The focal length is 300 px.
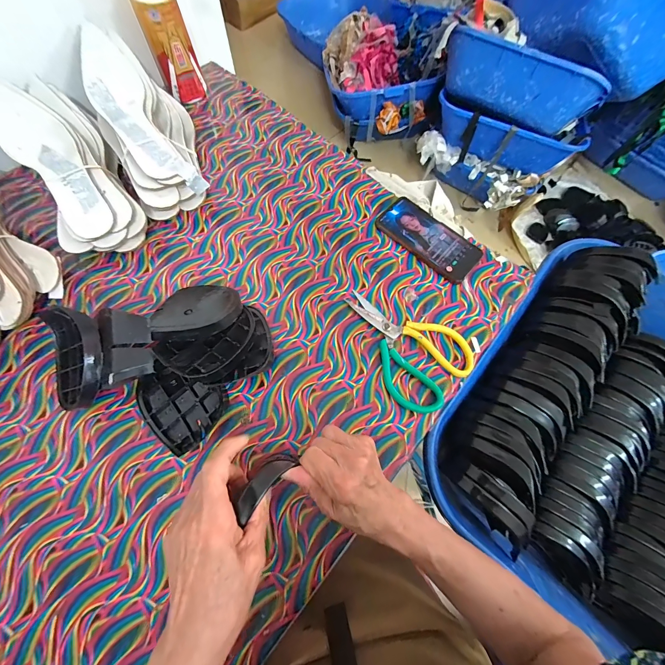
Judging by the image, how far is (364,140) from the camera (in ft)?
4.802

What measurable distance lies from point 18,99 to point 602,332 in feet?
2.993

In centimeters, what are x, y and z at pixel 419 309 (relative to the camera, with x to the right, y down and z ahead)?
(12.6, -3.3, 43.0)

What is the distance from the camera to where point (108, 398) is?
367 mm

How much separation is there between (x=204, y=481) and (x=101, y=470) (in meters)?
0.196

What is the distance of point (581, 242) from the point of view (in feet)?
1.858

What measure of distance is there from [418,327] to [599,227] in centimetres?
148.9

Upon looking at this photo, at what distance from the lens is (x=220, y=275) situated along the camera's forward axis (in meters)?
0.434

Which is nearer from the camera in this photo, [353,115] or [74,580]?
[74,580]

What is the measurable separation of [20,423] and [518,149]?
166.9 centimetres

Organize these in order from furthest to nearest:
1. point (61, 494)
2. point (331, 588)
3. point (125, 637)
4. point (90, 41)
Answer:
1. point (90, 41)
2. point (331, 588)
3. point (61, 494)
4. point (125, 637)

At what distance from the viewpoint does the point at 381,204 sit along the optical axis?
49.8 cm

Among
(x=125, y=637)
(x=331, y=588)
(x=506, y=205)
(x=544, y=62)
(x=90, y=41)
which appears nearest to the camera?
(x=125, y=637)

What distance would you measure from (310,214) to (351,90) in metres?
1.303

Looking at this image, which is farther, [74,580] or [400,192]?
[400,192]

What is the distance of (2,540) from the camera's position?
30.7 cm

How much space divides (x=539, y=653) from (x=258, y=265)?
0.534 meters

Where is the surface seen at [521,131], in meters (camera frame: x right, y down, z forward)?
(0.721, -0.768, 1.137)

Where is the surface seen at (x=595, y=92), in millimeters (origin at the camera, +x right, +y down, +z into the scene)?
(892, -814, 1010)

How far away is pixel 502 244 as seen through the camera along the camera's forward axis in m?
1.365

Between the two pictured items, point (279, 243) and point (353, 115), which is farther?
point (353, 115)

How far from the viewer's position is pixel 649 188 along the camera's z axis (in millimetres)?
1479

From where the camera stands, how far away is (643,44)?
3.049ft
